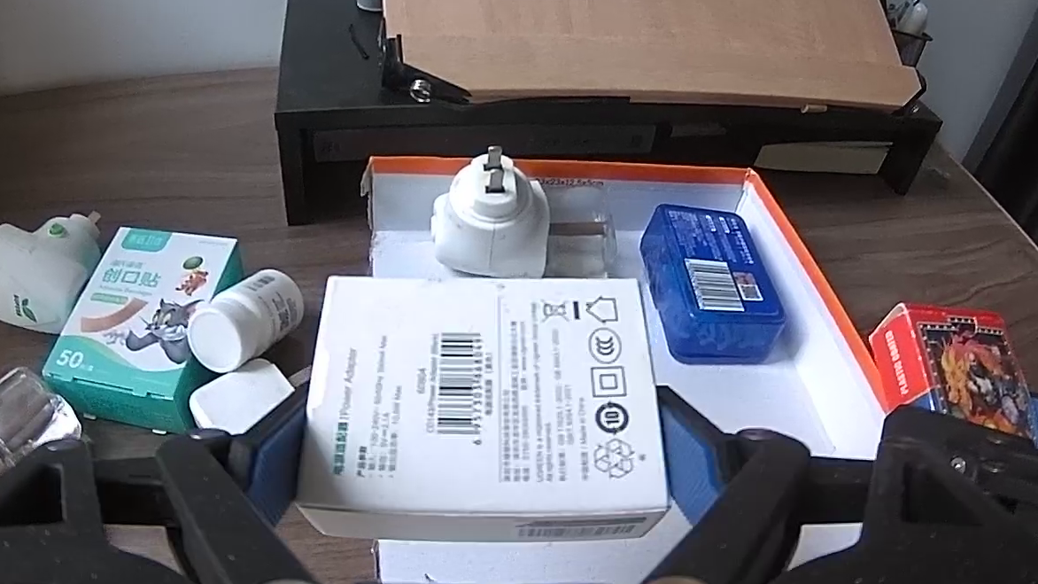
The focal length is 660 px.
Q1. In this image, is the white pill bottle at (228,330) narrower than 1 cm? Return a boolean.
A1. False

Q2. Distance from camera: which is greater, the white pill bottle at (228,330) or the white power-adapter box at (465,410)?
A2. The white pill bottle

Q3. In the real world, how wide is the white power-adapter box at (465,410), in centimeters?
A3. ~7.2 cm

